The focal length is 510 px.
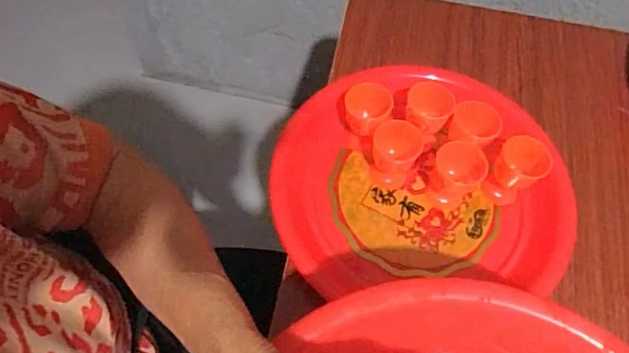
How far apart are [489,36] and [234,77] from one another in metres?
0.68

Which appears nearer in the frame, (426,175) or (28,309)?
(28,309)

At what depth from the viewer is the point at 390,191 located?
1.529 feet

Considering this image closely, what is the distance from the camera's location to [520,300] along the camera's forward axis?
0.32 m

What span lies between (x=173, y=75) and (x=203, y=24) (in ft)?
0.73

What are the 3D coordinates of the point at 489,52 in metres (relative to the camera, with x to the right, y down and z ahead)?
(0.193, -0.137, 0.562)

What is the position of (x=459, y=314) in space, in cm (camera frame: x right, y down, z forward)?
(9.3, 8.9, 32.9)

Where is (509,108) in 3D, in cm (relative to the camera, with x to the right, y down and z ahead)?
(18.4, -6.4, 48.1)

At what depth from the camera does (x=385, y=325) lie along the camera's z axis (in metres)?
0.33

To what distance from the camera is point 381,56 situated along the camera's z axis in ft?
1.87

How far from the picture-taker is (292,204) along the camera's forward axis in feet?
1.48

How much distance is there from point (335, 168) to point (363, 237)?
2.88 inches

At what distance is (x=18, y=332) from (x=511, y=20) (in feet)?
1.83

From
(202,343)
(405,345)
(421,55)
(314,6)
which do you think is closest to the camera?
(202,343)

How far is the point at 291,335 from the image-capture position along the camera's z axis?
30.3cm

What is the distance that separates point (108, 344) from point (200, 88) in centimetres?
91.8

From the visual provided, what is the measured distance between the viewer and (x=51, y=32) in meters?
1.17

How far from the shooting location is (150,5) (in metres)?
1.00

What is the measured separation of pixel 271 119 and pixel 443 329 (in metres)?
0.89

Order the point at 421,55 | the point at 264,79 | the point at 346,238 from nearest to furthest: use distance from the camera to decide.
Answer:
the point at 346,238, the point at 421,55, the point at 264,79

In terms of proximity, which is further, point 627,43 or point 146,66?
point 146,66

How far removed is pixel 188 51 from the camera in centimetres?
109.7

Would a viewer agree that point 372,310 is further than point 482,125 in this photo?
No
